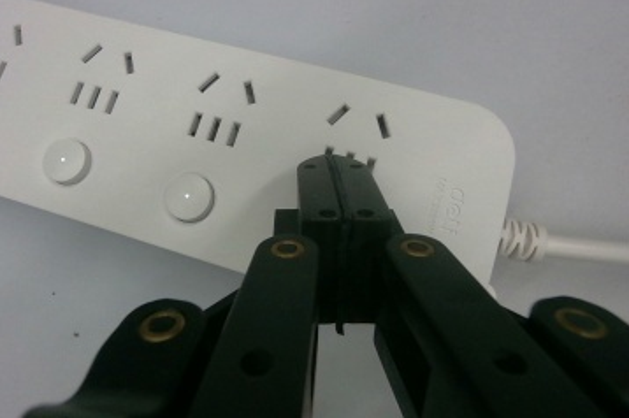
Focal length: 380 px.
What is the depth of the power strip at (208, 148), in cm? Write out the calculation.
Physical size: about 7.0 cm
Edges: (184, 254), (232, 47)
Size in the image = sqrt((232 - 184)^2 + (254 - 47)^2) = 212 px
Depth = focal length * physical size / size in the image = 380 * 7.0 / 212 = 12.5 cm
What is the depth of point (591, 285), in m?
0.133
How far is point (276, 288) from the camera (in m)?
0.063
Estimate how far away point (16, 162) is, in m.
0.126
